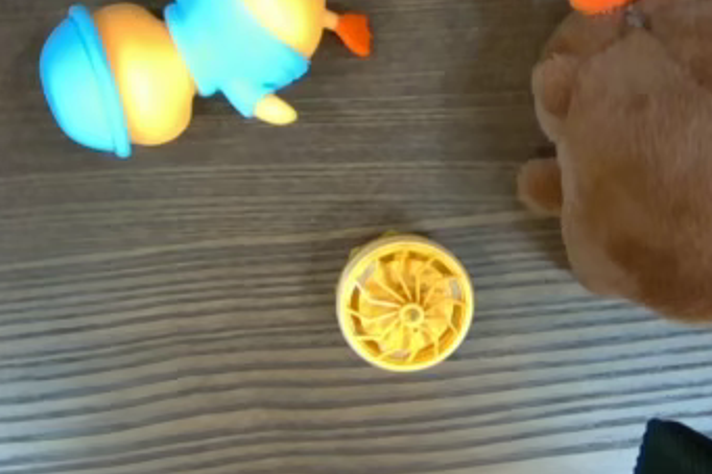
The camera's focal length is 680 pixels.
> Sweeping a vertical line from the image's left edge toward its right, would it reach the yellow disc before the blue-and-orange duck toy?
No.
> Sweeping upward from the bottom border of the picture, would the brown plush be reached after the yellow disc?
Yes.
> Would shifting the brown plush to the right, in the camera's view, reduce its clearance from the yellow disc?
No.
> Imagine a barrier running down the left edge of the frame. Which would be nearer to it sideways, the brown plush or the blue-and-orange duck toy?
The blue-and-orange duck toy.
